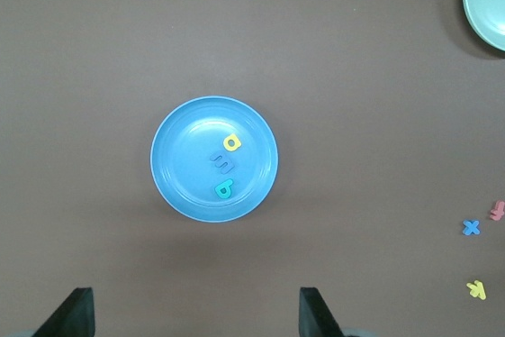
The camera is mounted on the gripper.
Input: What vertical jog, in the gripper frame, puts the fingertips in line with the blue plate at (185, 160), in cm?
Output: up 3.2
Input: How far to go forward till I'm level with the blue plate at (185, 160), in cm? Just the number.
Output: 39.8
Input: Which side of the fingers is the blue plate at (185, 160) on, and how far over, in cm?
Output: left 4.4
